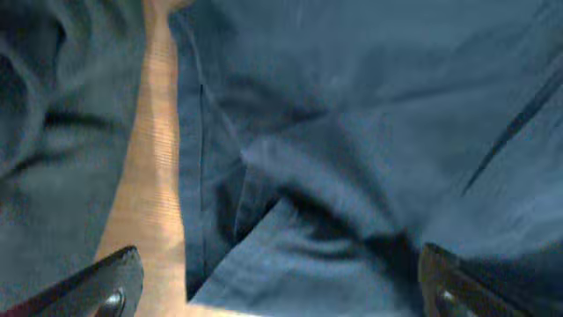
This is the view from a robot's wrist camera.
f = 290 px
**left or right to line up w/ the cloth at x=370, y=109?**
right

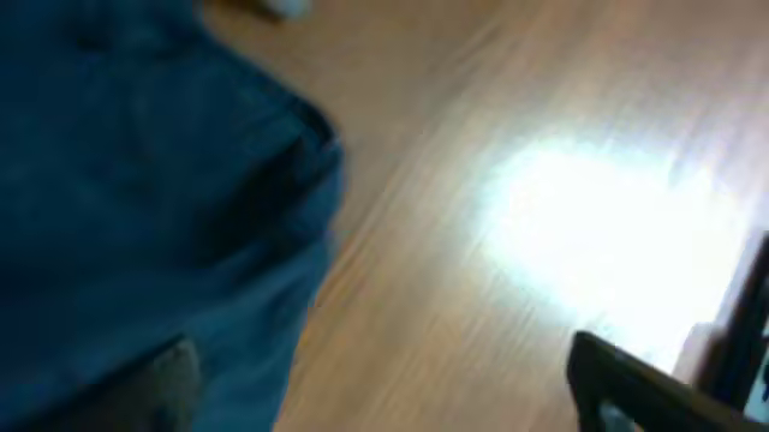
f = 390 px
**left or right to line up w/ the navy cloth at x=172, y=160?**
left

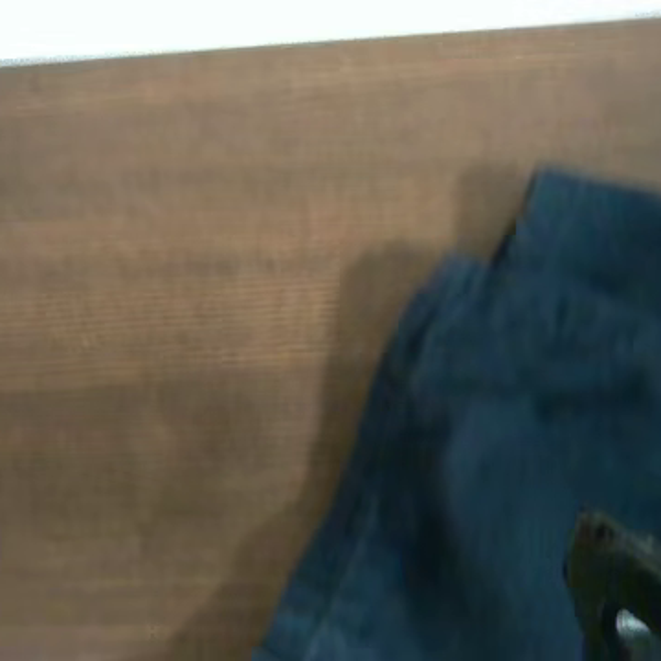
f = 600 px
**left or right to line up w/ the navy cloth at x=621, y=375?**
right

